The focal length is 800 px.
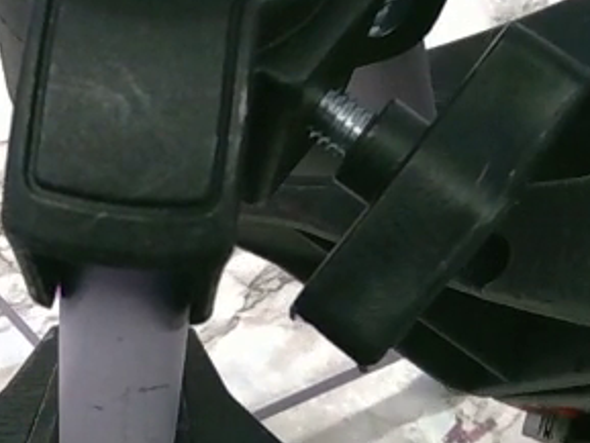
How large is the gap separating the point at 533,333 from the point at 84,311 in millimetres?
99

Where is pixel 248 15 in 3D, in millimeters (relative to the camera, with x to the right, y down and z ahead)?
(-4, -16, 64)

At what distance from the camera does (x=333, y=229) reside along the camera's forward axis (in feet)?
0.476

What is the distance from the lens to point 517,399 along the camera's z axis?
162mm

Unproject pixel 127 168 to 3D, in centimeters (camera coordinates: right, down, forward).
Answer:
(-1.3, -0.4, 5.9)

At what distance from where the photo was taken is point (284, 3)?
68 millimetres

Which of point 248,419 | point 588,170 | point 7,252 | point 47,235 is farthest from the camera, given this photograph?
point 7,252

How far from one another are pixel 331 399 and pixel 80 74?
1.029 ft

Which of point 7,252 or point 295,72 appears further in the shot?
point 7,252

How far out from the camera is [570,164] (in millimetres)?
128

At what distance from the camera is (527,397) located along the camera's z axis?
0.515ft

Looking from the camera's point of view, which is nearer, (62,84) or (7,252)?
(62,84)

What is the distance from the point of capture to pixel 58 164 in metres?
0.058

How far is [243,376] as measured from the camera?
0.353 metres

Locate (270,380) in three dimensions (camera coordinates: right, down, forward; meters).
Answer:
(-0.012, 0.070, 0.355)

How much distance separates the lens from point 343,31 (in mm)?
79

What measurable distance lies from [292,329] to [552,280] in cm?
26.5

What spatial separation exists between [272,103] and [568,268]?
0.172 feet

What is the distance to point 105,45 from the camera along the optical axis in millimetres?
61

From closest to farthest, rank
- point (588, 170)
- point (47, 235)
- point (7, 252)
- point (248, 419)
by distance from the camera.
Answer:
point (47, 235)
point (248, 419)
point (588, 170)
point (7, 252)

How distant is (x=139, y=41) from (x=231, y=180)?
1.3 cm
